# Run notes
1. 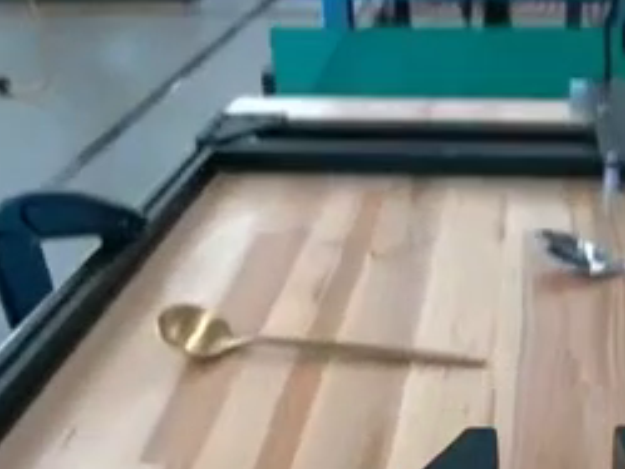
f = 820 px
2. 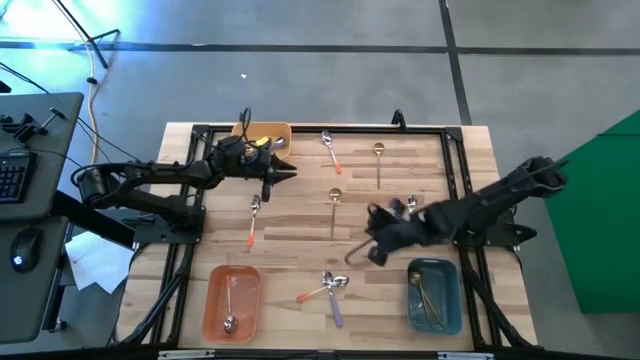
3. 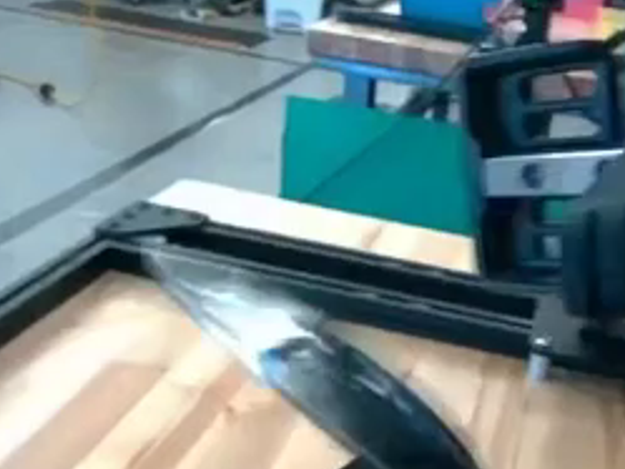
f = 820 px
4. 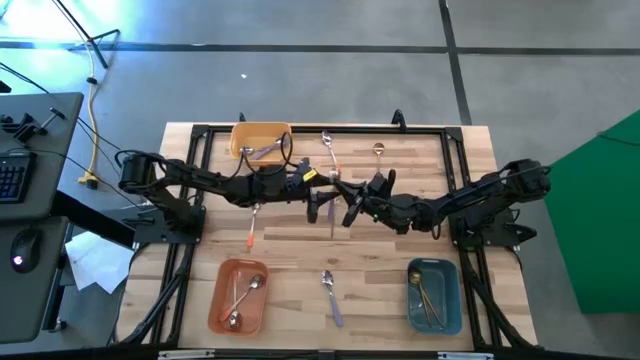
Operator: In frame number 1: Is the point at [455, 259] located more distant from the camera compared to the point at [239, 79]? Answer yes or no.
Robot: no
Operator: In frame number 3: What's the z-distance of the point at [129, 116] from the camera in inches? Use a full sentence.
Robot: The z-distance from the camera to the point at [129, 116] is 151.4 inches.
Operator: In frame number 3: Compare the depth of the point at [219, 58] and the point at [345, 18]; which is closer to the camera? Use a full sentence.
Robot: Between the point at [345, 18] and the point at [219, 58], the nearer to the camera turns out to be the point at [345, 18].
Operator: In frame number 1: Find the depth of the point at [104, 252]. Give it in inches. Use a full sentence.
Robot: The depth at the point at [104, 252] is 21.6 inches.
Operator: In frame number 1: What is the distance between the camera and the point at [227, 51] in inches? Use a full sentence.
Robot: The estimated depth of the point at [227, 51] from the camera is 172.2 inches.
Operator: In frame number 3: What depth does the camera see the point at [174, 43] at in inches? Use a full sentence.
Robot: The point at [174, 43] lies at roughly 203.8 inches from the camera.
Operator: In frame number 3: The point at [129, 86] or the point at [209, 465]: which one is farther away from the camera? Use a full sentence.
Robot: Ranking the point at [129, 86] and the point at [209, 465] by depth, the farther comes out as the point at [129, 86].
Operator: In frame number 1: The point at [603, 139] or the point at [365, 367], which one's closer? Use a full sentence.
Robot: Measured from the camera, the closer of the point at [365, 367] and the point at [603, 139] is the point at [365, 367].
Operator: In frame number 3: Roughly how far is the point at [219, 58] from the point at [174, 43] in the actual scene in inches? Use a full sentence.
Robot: The real-world distance between the point at [219, 58] and the point at [174, 43] is approximately 14.4 inches.
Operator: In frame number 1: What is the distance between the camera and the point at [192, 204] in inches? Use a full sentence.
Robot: The estimated depth of the point at [192, 204] from the camera is 25.1 inches.
